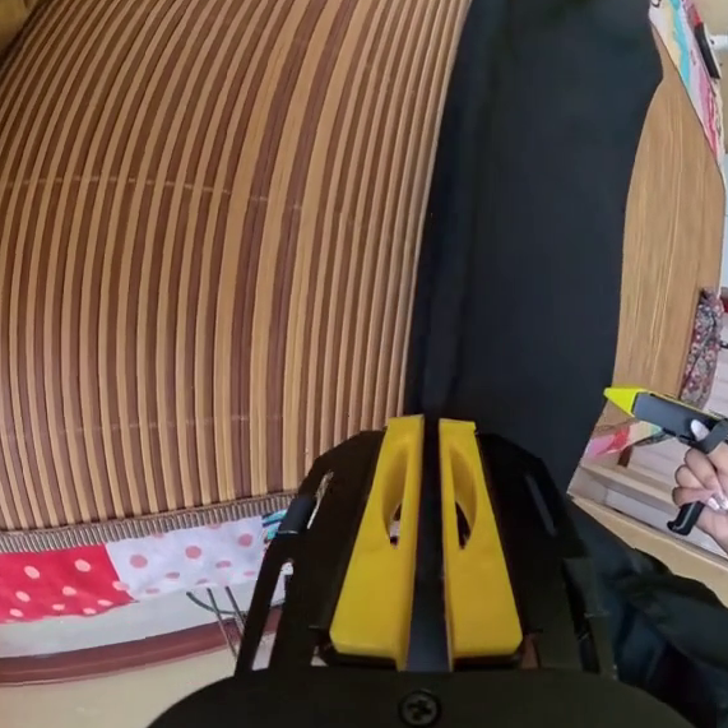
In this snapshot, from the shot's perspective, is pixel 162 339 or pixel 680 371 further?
pixel 680 371

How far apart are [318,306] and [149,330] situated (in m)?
0.095

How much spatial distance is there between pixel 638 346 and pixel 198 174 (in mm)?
721

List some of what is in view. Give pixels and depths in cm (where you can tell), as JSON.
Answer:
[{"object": "striped bamboo mat", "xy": [176, 226], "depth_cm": 16.9}, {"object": "patchwork quilt", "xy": [9, 578]}]

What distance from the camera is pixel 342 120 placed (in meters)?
0.198

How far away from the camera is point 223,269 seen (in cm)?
18.5

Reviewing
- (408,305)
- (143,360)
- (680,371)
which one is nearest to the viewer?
(143,360)

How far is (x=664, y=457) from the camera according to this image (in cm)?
215.2

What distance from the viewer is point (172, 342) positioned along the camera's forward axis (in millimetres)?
177

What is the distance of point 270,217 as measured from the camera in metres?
0.193

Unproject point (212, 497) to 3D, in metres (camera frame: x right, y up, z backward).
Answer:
(-0.093, -0.075, -0.196)

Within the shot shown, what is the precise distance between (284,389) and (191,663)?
132.0 cm

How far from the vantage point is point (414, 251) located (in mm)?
247

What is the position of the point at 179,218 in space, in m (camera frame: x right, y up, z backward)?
(-0.097, 0.076, -0.169)

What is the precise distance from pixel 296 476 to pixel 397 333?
117 mm

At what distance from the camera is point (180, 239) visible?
172 millimetres

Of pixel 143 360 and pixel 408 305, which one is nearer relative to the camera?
pixel 143 360

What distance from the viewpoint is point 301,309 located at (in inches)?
8.32
